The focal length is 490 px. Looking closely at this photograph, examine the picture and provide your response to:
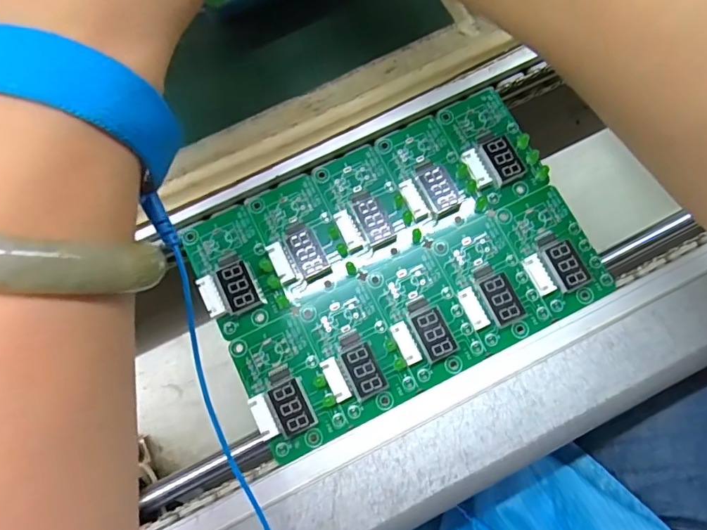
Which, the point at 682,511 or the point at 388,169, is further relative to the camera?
the point at 682,511

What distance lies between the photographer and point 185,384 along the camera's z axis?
346mm

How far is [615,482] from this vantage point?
0.366m

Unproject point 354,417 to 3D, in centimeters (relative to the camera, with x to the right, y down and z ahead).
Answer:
(0.1, 7.1, 22.7)

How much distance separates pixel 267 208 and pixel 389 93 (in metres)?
0.086

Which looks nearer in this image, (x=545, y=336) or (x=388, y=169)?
(x=545, y=336)

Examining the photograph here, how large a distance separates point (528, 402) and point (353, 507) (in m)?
0.088

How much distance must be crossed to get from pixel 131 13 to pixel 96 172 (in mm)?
48

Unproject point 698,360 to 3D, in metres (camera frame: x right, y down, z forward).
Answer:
(0.158, 0.044, 0.210)

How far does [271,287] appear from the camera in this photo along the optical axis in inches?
9.53

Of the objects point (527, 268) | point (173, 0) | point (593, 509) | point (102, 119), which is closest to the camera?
point (102, 119)

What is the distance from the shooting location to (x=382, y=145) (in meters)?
0.257

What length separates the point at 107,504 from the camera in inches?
5.57

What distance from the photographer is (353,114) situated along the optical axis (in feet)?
0.828

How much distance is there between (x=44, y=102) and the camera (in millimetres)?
127

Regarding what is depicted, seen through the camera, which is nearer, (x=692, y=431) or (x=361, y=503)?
(x=361, y=503)

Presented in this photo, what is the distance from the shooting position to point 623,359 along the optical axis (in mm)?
211

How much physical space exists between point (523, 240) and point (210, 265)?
157 mm

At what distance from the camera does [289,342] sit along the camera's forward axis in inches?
9.37

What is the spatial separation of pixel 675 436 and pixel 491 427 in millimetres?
255

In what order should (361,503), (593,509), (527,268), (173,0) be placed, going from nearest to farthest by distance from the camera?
(173,0) < (361,503) < (527,268) < (593,509)

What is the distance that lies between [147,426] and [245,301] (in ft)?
0.518

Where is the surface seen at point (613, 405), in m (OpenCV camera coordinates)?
(0.116, 0.063, 0.208)
